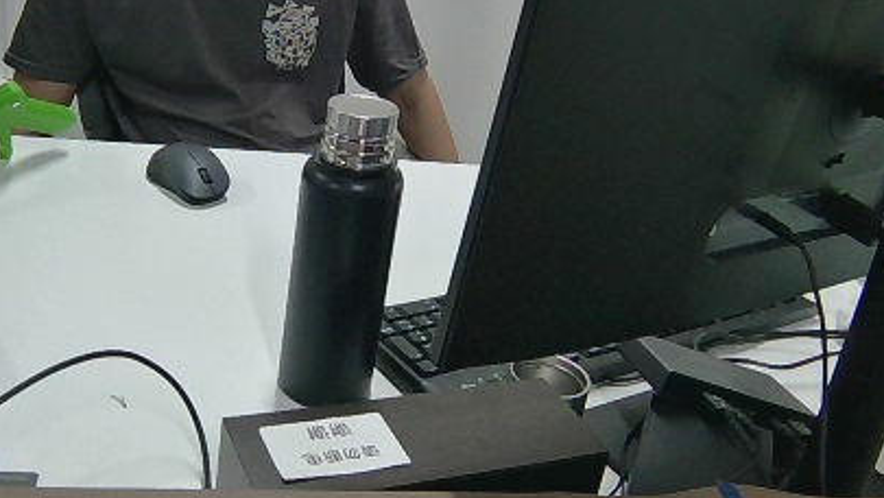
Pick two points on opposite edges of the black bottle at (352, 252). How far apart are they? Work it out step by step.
Physical size ≈ 6.5 cm
Endpoints: (295, 245), (388, 257)
Size in pixels = √((388 - 295)² + (257 - 245)²) = 94 px
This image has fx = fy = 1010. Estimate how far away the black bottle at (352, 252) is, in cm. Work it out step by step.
Depth = focal length × physical size / size in pixels = 1010 × 6.5 / 94 = 69.8 cm
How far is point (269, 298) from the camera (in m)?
0.87
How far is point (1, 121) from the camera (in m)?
0.99
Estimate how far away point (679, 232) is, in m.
0.59
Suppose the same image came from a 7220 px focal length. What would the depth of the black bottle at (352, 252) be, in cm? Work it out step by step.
Depth = focal length × physical size / size in pixels = 7220 × 6.5 / 94 = 499.3 cm
